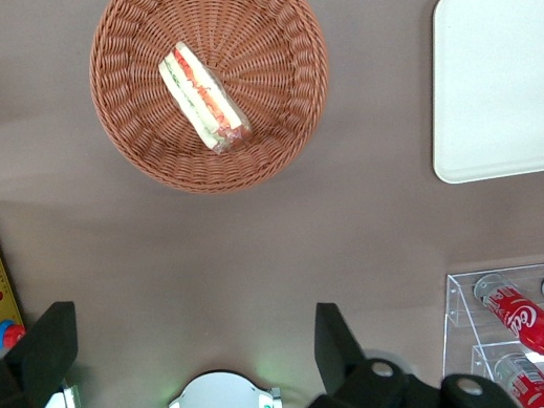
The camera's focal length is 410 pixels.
what in-plane offset gets the end effector aligned with the basket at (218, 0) in the wrist cam view
Use centimetres. Answer: right 0.1, up 21.5
How far from the camera would you say the basket is (centimetres)? Digits only. Answer: 51.0
